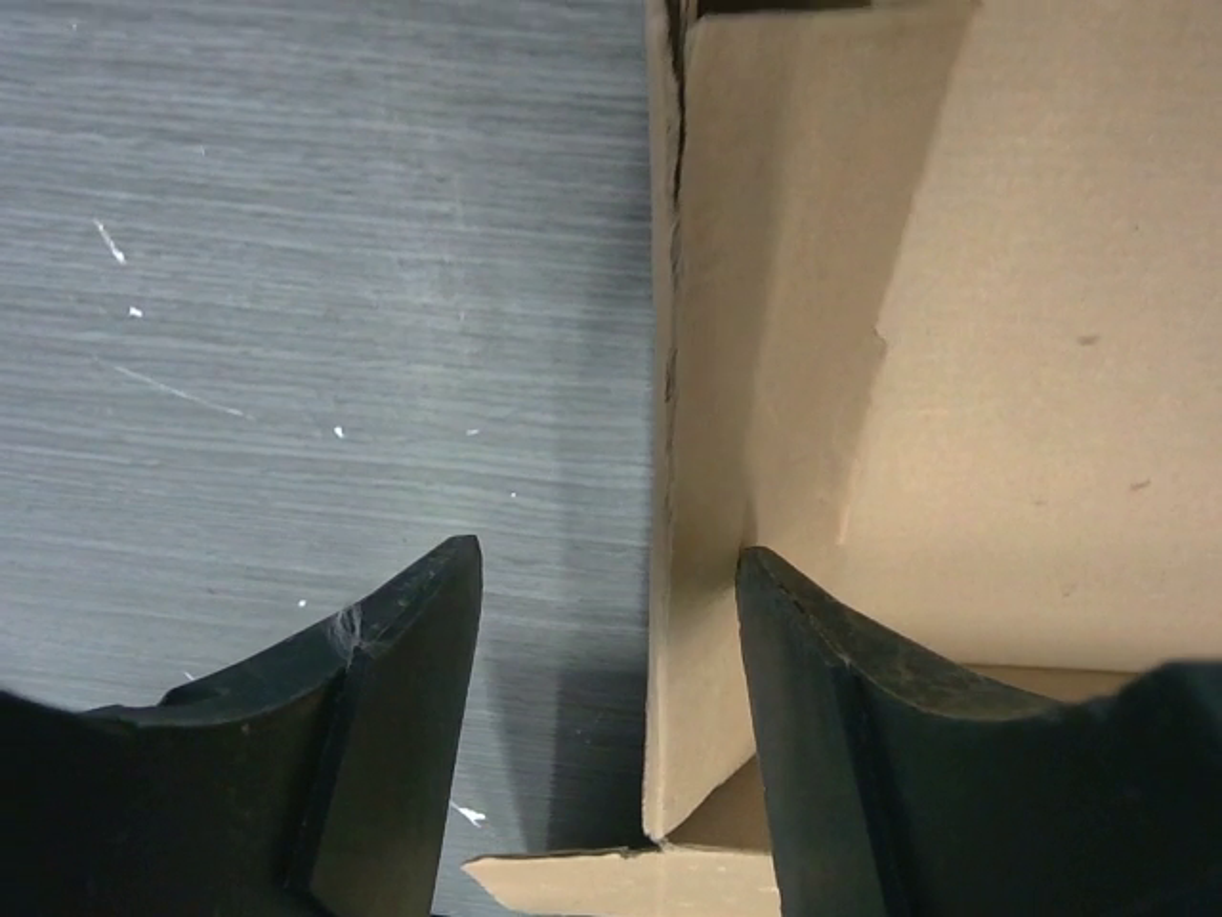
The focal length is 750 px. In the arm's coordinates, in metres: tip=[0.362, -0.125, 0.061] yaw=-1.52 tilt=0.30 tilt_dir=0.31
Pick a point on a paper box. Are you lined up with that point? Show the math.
Paper box: at (940, 211)
Going straight down, the gripper lands at: (618, 424)
Gap right in the picture ≈ 0.064 m
Gap up in the picture ≈ 0.057 m
Picture right, in the arm's axes = (cos(yaw), sin(yaw)) = (cos(-1.52), sin(-1.52)) = (0.051, -0.999)
Picture up, in the arm's axes = (-sin(yaw), cos(yaw)) = (0.999, 0.051)
Move = gap right × picture right + gap up × picture up = 0.064 × (0.051, -0.999) + 0.057 × (0.999, 0.051) = (0.060, -0.061) m
Target = tip + move = (0.362, -0.125) + (0.060, -0.061) = (0.422, -0.186) m
Length of the move = √(0.060² + (-0.061)²) = 0.086 m
Lined up (within 0.02 m)? 0.086 ≥ 0.02, so no
